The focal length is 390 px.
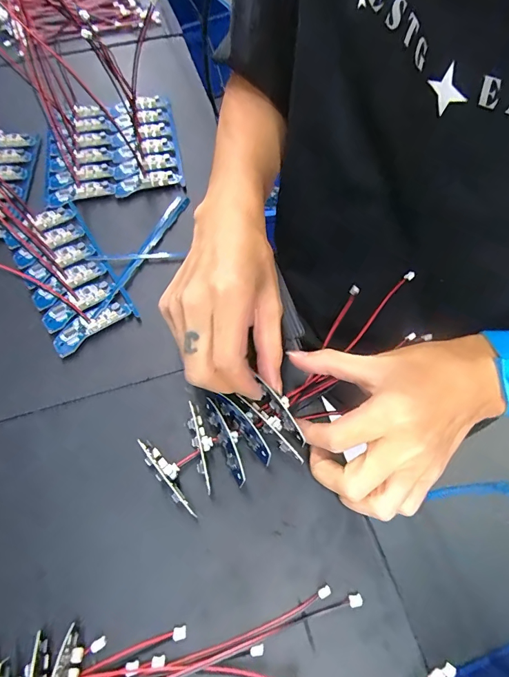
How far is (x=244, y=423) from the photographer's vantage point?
0.27m

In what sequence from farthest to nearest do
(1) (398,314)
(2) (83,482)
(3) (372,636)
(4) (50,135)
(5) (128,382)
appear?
(4) (50,135)
(1) (398,314)
(5) (128,382)
(2) (83,482)
(3) (372,636)

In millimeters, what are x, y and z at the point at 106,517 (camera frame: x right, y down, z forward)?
(-101, 122, 263)

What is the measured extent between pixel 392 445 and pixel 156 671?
0.19m

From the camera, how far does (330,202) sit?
349mm

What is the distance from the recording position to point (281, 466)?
264 mm

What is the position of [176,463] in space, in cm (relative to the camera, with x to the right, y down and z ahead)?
(-5.4, 8.7, 26.7)

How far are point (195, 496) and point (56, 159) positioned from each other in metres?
0.38

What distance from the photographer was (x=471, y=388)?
242 millimetres

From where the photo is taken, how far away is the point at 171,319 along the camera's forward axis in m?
0.26

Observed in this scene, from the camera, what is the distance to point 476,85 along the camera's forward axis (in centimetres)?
18.3

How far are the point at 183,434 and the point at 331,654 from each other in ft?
0.53

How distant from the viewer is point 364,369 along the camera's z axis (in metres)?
0.26

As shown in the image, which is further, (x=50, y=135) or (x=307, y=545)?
(x=50, y=135)

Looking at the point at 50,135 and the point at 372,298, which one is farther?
the point at 50,135

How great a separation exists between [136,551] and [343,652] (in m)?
0.14

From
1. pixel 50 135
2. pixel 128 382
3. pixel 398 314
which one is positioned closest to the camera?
pixel 128 382

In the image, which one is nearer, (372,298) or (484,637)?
(372,298)

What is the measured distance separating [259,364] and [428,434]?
113mm

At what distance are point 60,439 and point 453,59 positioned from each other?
1.084 ft

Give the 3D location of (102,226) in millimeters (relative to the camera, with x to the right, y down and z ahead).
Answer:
(-147, -108, 376)

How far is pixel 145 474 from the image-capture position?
273mm

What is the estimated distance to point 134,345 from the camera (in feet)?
1.04
